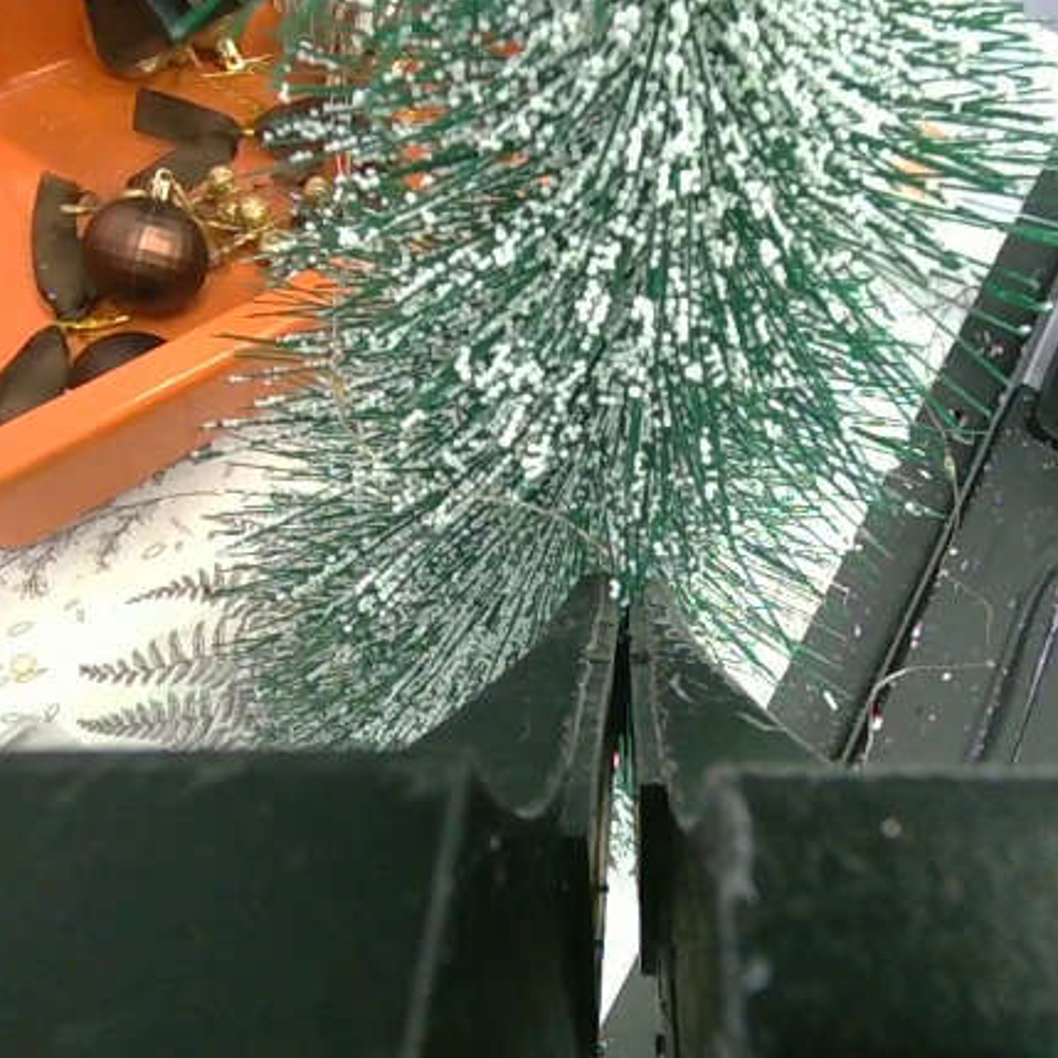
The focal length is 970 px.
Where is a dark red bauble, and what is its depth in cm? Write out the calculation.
Location: (149, 257)
Edges: (145, 198), (145, 314)
Size in the image = 314 - 198 = 116 px
Real size ≈ 4.7 cm
Distance from the camera = focal length * real size / size in the image = 970 * 4.7 / 116 = 39.3 cm
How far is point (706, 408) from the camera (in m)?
0.130
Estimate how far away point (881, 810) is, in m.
0.036
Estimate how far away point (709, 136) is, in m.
0.110
